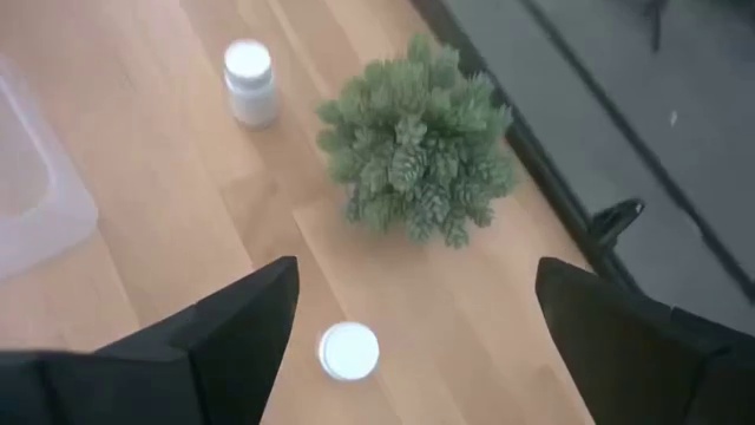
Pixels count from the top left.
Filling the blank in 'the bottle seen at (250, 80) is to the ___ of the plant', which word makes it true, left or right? left
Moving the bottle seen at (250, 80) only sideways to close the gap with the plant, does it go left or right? right
